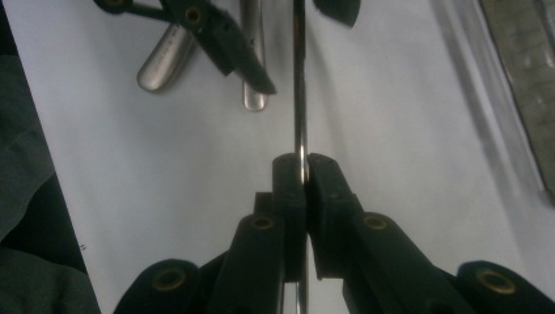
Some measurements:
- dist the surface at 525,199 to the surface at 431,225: 0.055m.
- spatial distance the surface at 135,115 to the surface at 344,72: 0.117m.
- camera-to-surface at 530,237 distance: 0.155m.
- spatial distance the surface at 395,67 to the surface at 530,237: 0.119m.
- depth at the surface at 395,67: 0.157m.
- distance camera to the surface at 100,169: 0.153m.
